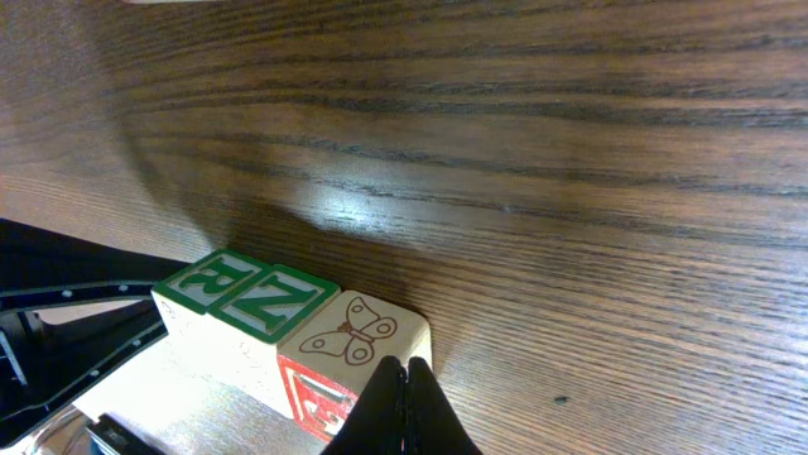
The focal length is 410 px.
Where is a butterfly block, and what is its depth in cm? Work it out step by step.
Pixel: (362, 329)
Opposite edges: (290, 401), (408, 311)
Span in pixels = √((408 - 290)² + (401 - 311)²) = 148 px
Physical span ≈ 4.0 cm
Depth = focal length × physical span / span in pixels = 410 × 4.0 / 148 = 11.1 cm
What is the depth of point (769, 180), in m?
0.06
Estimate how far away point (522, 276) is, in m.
0.09
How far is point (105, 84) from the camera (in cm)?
15.1
